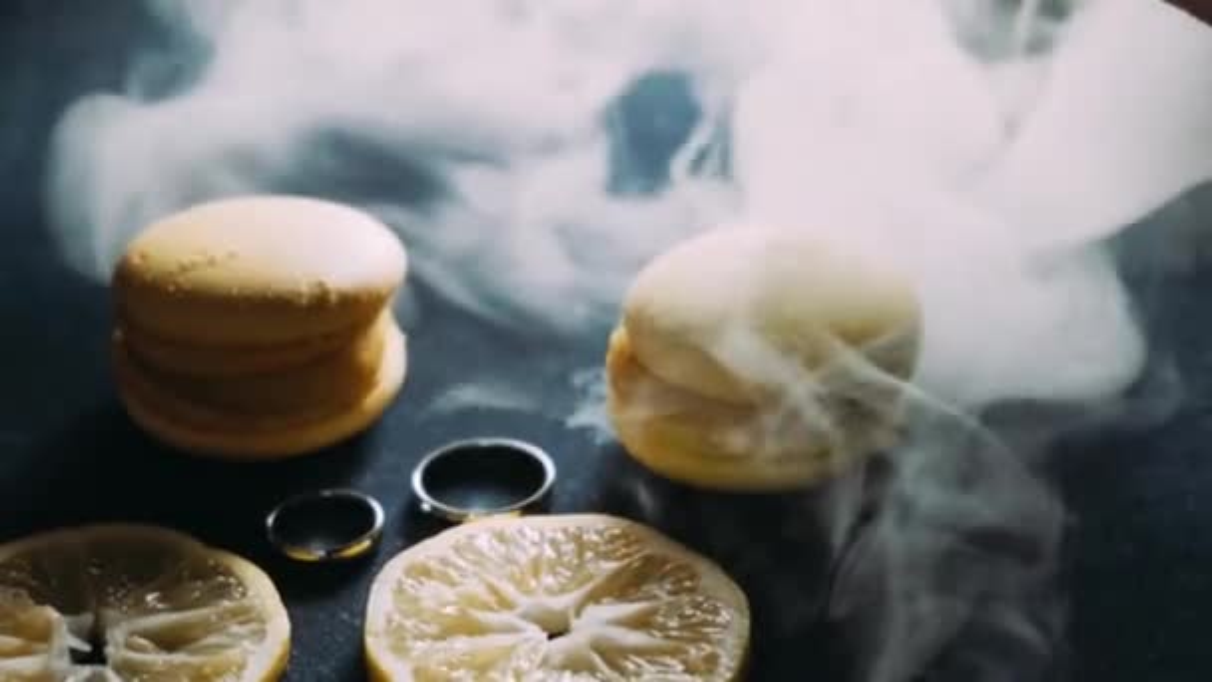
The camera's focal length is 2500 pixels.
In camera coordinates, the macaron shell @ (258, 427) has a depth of 381 millimeters.
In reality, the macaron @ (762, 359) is 47 millimeters wide.
